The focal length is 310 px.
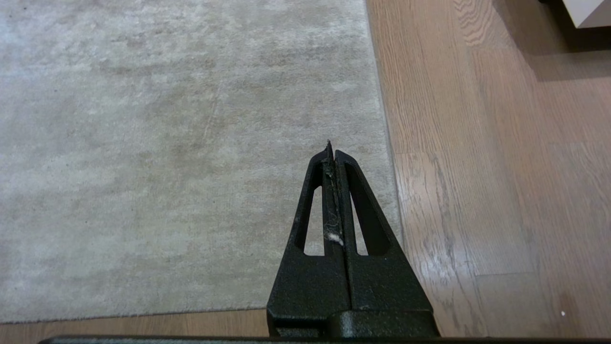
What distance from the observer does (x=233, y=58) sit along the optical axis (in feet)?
2.934

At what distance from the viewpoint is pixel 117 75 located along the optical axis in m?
0.890

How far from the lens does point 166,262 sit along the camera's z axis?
70.5 cm

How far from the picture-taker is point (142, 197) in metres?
0.760

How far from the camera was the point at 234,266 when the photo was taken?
694 millimetres

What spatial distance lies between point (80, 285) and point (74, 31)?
2.532 feet

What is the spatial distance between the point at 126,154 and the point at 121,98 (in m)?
0.179

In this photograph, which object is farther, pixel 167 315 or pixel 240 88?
pixel 240 88

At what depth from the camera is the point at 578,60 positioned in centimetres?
85.4

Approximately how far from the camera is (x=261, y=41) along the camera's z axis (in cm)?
91.3

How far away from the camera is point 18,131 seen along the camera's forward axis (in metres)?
0.841

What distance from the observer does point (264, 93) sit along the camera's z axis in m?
0.848

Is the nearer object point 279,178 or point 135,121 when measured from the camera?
point 279,178

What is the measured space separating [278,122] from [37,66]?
2.459 feet

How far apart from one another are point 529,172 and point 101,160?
3.521ft

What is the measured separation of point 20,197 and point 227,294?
0.595 m

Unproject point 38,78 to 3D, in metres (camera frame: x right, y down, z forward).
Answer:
(-0.774, -0.293, 0.897)

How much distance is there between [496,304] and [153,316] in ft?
2.411

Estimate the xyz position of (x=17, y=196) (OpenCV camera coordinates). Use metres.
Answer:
(-0.724, 0.044, 0.780)

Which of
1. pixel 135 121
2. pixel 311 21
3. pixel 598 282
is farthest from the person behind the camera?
pixel 311 21

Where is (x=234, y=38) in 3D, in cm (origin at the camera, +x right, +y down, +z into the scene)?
(-21.0, -41.7, 92.0)

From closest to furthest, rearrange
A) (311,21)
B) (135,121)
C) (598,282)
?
(598,282) → (135,121) → (311,21)

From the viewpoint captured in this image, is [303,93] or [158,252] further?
[303,93]
